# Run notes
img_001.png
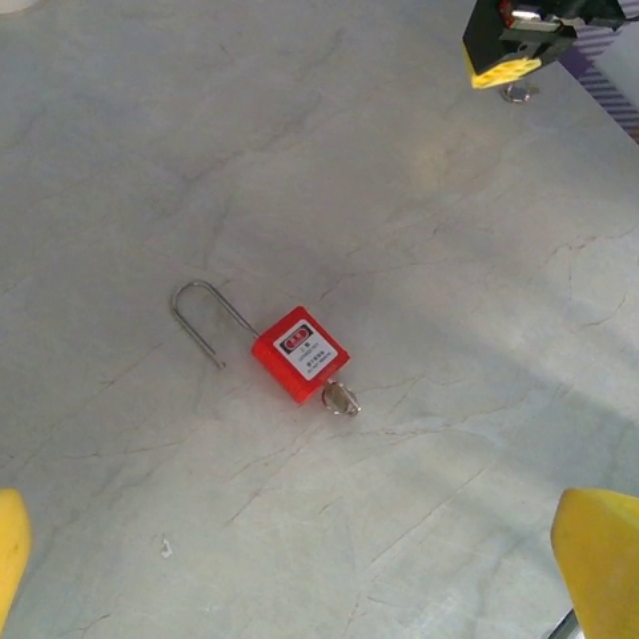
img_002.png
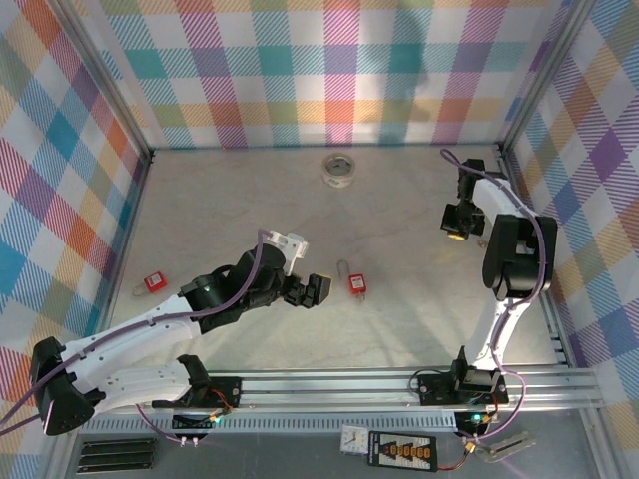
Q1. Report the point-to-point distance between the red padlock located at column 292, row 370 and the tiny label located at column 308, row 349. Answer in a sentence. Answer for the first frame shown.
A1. The distance of the red padlock located at column 292, row 370 from the tiny label located at column 308, row 349 is about 1.7 centimeters.

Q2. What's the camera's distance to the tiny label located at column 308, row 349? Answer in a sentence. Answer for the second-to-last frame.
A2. The tiny label located at column 308, row 349 is at a depth of 30.8 centimeters.

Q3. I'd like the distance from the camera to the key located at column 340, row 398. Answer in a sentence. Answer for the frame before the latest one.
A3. The distance between the lens and the key located at column 340, row 398 is 31.6 centimeters.

